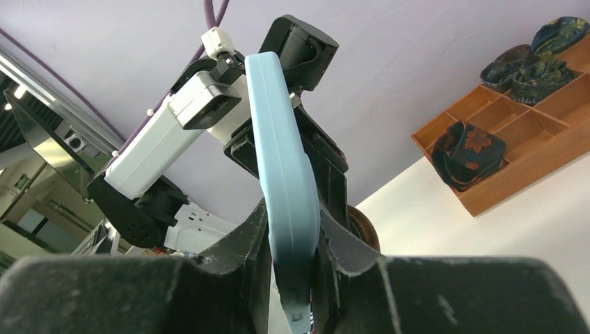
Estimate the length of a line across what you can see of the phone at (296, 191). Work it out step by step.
True size ≈ 1.5 cm
Edge pixels: (264, 196), (317, 188)
Size in the image = sqrt((317 - 264)^2 + (196 - 188)^2) = 54 px
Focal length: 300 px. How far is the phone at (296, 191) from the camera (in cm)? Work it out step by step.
Depth = focal length * true size / size in the image = 300 * 1.5 / 54 = 8.3 cm
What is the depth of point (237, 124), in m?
0.258
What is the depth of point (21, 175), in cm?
423.5
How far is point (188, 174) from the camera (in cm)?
77.2
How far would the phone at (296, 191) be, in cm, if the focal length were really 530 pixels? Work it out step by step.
Depth = focal length * true size / size in the image = 530 * 1.5 / 54 = 14.7 cm
